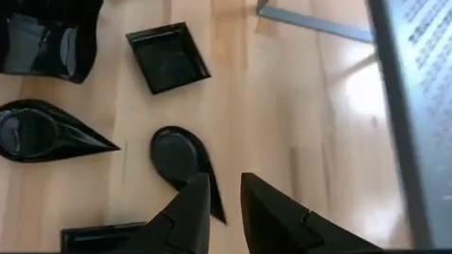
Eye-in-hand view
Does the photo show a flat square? Yes.
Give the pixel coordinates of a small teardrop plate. 177,154
